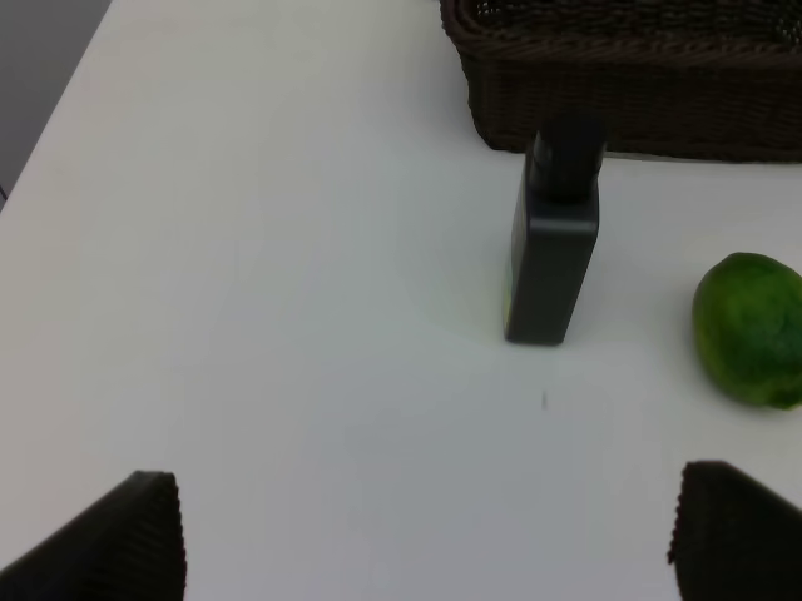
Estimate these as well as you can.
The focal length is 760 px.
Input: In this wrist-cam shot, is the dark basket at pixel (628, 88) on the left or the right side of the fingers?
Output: right
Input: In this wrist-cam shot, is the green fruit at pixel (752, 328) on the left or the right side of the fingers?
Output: right
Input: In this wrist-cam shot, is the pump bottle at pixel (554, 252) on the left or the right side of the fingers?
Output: right
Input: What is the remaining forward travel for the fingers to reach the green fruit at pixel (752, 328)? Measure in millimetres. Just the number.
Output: 243
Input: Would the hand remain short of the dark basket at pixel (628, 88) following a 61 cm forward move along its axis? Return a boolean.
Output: false
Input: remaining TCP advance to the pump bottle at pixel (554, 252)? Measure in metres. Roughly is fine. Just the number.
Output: 0.24
